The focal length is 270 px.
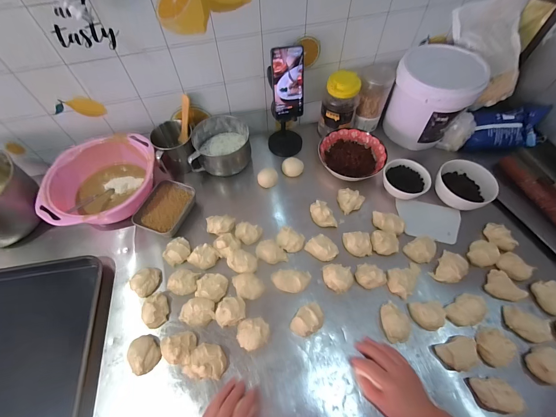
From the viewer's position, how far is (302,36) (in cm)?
62.7

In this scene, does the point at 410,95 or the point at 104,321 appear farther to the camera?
the point at 410,95

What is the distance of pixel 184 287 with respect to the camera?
550 mm

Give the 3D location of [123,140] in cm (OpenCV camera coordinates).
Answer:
(-40.5, -17.9, 71.0)

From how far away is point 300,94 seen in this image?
0.68 m

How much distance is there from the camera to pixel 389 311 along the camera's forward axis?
1.729ft

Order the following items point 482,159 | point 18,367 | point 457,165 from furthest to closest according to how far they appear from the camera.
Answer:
point 482,159 → point 457,165 → point 18,367

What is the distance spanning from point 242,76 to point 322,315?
58.2 cm

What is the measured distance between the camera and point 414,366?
0.50m

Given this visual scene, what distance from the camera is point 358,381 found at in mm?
482

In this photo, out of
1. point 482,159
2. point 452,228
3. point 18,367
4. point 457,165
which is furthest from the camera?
point 482,159

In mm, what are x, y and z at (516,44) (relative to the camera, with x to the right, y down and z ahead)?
(632, -435, 717)

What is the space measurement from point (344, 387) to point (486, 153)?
0.77m

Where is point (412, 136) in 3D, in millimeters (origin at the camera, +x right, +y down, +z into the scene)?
(383, -205, 771)

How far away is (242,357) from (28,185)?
2.062 feet

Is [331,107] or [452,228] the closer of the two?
[452,228]

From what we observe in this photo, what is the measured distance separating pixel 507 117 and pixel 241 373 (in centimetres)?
95.8

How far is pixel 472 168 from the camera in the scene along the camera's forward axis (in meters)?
0.70

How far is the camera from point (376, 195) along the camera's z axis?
0.75m

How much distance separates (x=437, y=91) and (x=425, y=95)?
0.082 ft

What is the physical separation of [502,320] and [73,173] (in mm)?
1021

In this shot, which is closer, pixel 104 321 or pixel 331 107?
pixel 104 321

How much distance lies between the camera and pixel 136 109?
0.67m
